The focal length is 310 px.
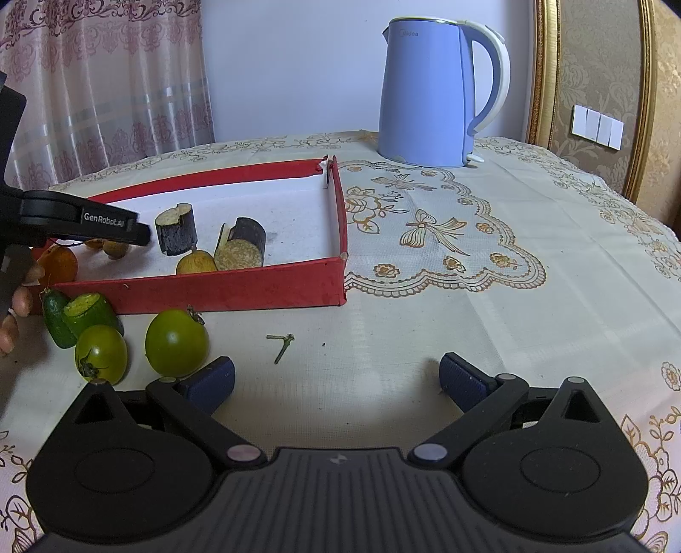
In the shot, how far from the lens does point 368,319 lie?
187mm

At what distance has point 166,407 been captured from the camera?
0.070 m

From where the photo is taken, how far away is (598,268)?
0.738ft

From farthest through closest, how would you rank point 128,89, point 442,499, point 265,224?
point 128,89, point 265,224, point 442,499

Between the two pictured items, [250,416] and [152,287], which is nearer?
[250,416]

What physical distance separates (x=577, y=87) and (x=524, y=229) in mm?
729

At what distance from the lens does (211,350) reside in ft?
0.554

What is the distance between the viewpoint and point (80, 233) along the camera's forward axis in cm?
15.2

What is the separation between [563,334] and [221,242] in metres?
0.235

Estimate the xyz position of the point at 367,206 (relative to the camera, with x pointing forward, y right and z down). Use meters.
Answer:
(0.313, 0.030, -0.077)

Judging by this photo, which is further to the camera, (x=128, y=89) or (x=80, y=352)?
(x=128, y=89)

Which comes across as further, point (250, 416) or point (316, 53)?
point (316, 53)

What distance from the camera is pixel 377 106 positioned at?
977 millimetres

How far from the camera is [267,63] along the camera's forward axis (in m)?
0.976

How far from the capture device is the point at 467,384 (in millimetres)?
105

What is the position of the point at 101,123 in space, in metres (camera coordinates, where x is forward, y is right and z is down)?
(0.736, -0.783, -0.529)

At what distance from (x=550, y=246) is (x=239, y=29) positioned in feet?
4.243

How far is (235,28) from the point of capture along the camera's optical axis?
904mm

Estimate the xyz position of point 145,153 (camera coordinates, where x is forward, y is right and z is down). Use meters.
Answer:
(1.000, -0.745, -0.505)

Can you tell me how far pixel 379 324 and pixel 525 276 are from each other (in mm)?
129

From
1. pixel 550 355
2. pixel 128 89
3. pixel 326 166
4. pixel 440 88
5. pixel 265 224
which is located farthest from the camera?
pixel 128 89

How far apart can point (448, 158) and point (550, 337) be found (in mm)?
336

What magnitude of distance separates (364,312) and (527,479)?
0.152 metres
